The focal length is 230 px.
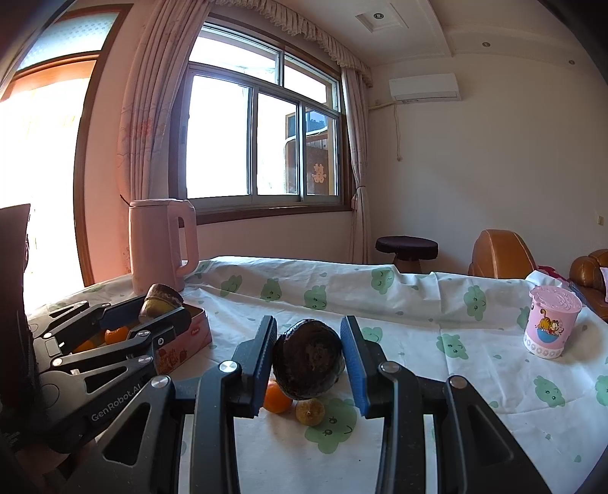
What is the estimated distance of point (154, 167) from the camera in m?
0.882

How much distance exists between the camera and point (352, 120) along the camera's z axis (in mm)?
2035

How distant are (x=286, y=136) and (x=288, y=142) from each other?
2.14 inches

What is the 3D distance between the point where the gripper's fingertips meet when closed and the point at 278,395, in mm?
103

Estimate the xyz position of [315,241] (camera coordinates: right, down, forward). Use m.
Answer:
(0.081, -0.184, 2.055)

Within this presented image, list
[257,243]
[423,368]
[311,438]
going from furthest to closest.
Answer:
1. [257,243]
2. [423,368]
3. [311,438]

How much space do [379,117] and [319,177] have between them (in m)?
1.115

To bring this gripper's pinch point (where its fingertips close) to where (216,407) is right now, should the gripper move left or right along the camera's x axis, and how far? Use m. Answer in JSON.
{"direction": "left", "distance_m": 0.027}

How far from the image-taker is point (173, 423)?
2.11 inches

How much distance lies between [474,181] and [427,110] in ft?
3.005

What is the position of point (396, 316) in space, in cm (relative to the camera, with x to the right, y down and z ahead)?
(14.6, 8.9, 35.4)

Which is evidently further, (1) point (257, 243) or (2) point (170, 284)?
(1) point (257, 243)

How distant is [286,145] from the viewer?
1.785m

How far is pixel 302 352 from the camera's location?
0.104 m

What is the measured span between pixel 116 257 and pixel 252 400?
1222 millimetres

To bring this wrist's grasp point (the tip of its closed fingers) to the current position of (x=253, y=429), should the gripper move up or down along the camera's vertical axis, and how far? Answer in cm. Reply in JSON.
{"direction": "down", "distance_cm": 11.4}

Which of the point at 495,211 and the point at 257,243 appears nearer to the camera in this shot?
the point at 257,243

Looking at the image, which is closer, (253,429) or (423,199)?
(253,429)

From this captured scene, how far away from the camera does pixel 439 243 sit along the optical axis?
7.092 ft

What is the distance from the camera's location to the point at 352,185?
7.715 ft

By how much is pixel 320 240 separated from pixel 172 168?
4.602 feet

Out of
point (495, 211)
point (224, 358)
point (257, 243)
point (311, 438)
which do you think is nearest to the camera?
point (311, 438)

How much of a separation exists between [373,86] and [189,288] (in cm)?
294.0

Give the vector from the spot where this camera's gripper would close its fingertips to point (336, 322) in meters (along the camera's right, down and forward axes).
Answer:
(0.046, 0.059, 0.229)

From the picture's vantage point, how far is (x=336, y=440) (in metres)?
0.155

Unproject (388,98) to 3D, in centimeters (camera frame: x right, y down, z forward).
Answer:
(94.7, -188.3, 208.5)

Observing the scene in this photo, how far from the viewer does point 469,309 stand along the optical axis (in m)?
0.311
